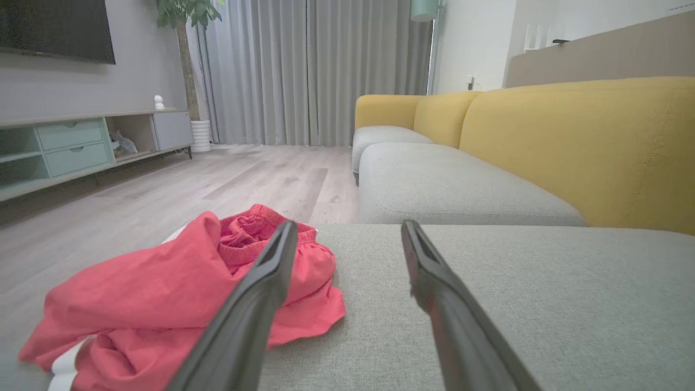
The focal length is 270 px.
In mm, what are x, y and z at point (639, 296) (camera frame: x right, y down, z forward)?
(332, 101, 285)

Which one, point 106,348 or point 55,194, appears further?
point 55,194

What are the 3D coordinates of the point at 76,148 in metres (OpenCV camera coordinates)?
(-1.665, -0.363, 1.546)

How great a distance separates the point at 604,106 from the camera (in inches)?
26.82

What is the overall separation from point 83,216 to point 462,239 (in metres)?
1.882

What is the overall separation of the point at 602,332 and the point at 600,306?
0.142ft

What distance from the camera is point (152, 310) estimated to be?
19.2 cm

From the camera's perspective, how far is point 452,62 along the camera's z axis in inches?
102.77

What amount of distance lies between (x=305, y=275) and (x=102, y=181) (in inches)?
97.93

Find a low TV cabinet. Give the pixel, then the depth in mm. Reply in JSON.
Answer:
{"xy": [81, 147], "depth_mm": 1575}

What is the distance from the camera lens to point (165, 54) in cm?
272.1

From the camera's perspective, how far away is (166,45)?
8.972 feet

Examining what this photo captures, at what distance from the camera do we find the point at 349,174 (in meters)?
2.273

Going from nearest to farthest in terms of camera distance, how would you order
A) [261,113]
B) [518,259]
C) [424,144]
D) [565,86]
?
[518,259]
[565,86]
[424,144]
[261,113]

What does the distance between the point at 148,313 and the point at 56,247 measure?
4.692ft

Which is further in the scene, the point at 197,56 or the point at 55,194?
the point at 197,56

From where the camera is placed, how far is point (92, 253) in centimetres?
105.5

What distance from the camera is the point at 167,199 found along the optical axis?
163.9 cm

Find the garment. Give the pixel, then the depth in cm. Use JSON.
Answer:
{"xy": [163, 294], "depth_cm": 19.8}
